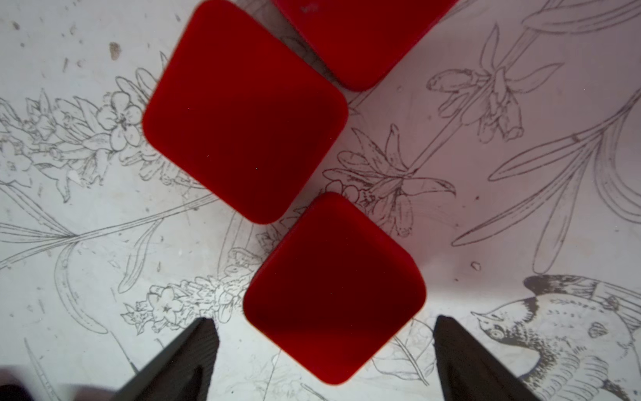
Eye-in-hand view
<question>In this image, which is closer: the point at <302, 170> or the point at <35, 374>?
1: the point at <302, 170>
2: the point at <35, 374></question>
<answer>1</answer>
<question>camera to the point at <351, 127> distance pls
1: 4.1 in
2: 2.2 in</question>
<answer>1</answer>
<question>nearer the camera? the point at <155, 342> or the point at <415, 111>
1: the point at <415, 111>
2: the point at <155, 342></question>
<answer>1</answer>
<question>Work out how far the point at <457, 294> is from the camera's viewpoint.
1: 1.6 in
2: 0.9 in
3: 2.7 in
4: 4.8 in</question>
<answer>4</answer>
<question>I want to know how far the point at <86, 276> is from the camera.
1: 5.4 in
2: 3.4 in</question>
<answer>1</answer>
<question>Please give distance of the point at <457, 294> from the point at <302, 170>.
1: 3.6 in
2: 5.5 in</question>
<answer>1</answer>
